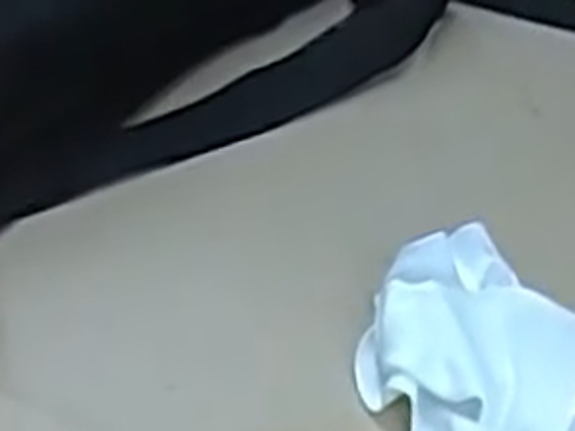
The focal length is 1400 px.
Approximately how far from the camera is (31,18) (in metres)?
0.406

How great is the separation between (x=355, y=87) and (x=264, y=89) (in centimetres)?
3.1

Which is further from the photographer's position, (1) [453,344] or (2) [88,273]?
(2) [88,273]

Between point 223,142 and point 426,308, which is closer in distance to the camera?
point 426,308

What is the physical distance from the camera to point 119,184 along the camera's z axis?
42.8 cm

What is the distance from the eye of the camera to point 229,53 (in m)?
0.481

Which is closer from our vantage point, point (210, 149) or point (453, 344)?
point (453, 344)

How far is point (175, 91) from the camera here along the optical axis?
0.464 m

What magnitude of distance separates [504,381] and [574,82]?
165 millimetres

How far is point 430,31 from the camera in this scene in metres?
0.497

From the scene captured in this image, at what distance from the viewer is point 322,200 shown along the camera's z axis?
42.9cm

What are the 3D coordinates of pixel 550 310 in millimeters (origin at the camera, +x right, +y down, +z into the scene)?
(67, 24, 357)

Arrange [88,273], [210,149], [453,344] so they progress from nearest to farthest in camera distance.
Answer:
[453,344] < [88,273] < [210,149]

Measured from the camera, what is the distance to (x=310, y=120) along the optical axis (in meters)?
0.458

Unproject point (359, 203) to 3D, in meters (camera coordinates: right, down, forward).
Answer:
(0.022, -0.004, 0.430)

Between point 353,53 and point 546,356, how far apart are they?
0.161 m

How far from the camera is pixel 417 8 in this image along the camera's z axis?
0.487 meters

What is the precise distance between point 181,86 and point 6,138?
0.219ft

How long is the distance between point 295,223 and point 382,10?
94 millimetres

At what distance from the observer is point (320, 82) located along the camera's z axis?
18.43 inches

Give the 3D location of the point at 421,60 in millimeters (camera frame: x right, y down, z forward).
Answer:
(46, -54, 489)

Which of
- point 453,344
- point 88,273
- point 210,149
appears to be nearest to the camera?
point 453,344

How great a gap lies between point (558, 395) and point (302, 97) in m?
0.164
